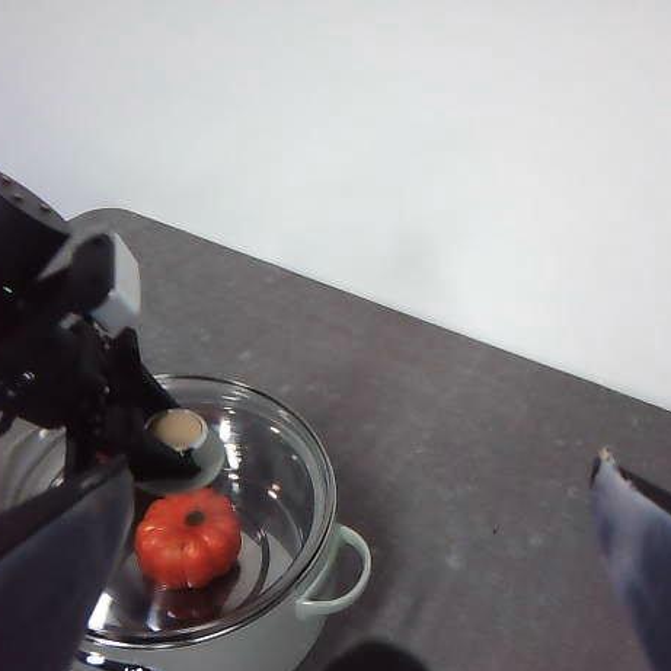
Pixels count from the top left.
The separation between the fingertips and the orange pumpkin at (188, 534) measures 41.0 centimeters.
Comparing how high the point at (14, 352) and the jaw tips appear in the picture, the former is higher.
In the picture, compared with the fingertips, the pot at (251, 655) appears lower.
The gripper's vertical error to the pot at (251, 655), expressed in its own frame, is 28.2 centimeters down.
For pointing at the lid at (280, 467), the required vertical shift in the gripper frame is down.
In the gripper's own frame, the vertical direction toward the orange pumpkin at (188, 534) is down.
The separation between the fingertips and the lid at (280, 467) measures 44.5 centimeters.
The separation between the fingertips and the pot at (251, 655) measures 36.7 centimeters.
